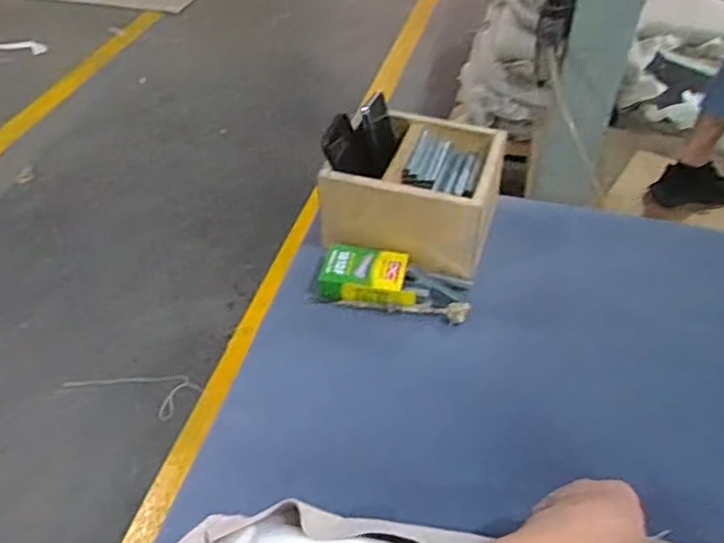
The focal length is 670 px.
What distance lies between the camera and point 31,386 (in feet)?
5.699

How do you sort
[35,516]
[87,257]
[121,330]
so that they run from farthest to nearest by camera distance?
1. [87,257]
2. [121,330]
3. [35,516]

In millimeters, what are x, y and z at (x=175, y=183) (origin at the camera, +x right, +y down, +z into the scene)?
(-650, -308, 2323)

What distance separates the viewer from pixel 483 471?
0.818 m

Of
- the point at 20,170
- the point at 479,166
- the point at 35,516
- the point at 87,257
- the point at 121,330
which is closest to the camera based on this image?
the point at 479,166

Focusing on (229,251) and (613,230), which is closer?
(613,230)

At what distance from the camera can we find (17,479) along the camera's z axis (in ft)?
5.135

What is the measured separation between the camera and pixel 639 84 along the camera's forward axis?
214.9cm

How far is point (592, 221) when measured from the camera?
975mm

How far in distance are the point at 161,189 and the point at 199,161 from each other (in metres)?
0.215

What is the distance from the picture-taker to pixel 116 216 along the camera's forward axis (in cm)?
222.7

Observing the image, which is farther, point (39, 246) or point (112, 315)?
point (39, 246)

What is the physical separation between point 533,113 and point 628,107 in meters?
0.440

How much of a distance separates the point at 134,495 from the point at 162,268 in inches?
29.49

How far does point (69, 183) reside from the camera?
2.400 m

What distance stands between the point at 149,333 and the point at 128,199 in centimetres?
67.9

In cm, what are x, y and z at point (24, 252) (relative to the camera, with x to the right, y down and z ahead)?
(-105.5, -5.9, 208.1)

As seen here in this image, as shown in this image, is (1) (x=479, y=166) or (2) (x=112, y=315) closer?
(1) (x=479, y=166)

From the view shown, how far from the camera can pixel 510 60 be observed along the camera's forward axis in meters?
2.149

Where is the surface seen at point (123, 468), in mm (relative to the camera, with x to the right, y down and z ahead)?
(-567, 467, 1583)

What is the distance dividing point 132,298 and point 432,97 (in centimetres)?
137.8

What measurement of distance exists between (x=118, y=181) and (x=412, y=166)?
1.736 meters

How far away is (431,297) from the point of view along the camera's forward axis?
0.881 meters
